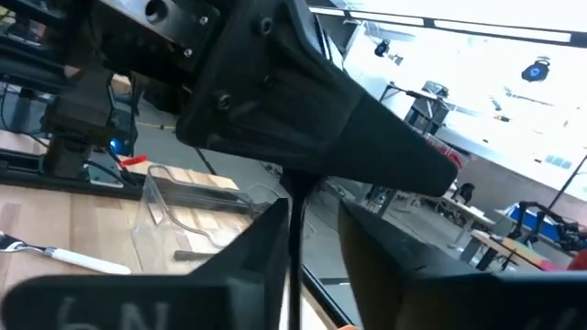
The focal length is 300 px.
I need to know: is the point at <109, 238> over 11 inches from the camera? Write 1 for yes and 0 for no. 1
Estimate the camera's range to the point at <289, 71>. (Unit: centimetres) The camera is 9.4 centimetres from the point at <289, 71>.
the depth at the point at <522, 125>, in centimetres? It's roughly 463.1 centimetres from the lens.
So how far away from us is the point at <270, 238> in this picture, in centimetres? About 7.3 centimetres from the camera.
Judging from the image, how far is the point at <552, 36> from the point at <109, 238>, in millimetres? Estimated: 3023 millimetres.
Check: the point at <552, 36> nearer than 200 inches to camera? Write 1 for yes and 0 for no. 1
